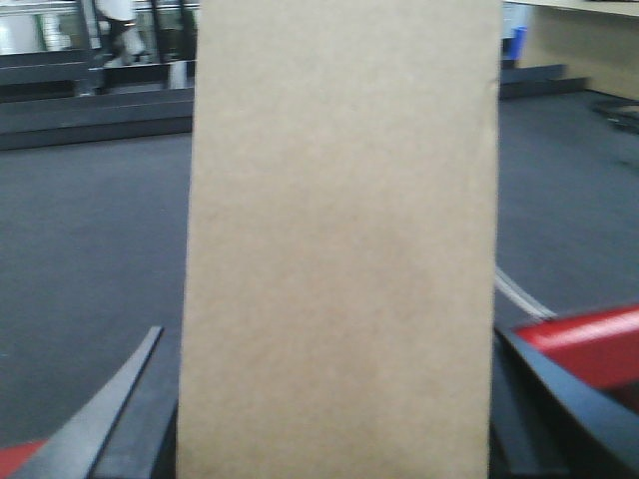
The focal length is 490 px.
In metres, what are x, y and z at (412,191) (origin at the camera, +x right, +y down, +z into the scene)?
(0.016, -0.005, 0.082)

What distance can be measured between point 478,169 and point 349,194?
0.02 m

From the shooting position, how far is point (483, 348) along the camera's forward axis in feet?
0.27

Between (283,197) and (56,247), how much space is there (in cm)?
79.4

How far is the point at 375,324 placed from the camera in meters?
0.08

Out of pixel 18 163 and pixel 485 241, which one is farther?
pixel 18 163

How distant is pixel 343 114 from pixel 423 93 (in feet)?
0.05

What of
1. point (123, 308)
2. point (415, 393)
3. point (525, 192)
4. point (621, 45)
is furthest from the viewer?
point (621, 45)

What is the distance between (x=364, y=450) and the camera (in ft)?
0.27

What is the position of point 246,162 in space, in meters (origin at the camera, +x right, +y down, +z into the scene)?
(-0.012, -0.010, 0.083)

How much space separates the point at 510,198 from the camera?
0.89 m

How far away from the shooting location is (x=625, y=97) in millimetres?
1280

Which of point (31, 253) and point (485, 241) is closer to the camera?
point (485, 241)

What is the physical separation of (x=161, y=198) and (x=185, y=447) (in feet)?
2.82

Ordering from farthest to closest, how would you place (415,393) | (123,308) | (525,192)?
(525,192) → (123,308) → (415,393)

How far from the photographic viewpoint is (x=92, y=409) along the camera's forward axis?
0.08 meters

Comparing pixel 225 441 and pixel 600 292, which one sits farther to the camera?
pixel 600 292

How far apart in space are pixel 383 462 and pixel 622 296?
0.67 meters

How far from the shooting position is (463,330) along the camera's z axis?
8.2 centimetres

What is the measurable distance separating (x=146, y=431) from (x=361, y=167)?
0.05m

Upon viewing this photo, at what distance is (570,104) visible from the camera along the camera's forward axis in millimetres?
1308

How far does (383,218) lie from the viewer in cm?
8.2

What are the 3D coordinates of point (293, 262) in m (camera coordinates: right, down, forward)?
(-0.004, 0.007, 0.083)
